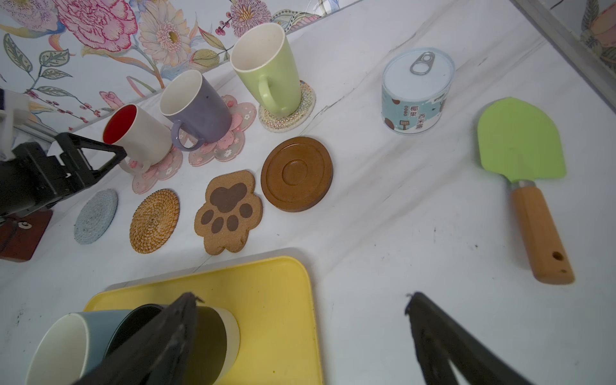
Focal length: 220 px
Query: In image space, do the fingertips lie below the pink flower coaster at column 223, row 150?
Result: Yes
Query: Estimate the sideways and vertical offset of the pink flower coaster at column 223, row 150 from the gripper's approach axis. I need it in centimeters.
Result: Left 13.3cm / down 3.9cm
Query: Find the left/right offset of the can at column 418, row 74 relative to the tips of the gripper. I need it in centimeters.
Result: Right 13.9cm
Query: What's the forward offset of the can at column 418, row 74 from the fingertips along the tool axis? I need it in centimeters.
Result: Around 20.8cm
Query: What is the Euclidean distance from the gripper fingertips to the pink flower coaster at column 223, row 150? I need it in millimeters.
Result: Around 340mm
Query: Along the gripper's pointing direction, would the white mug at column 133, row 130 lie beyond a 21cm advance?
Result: Yes
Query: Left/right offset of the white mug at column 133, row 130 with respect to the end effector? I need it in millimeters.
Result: Left 281mm
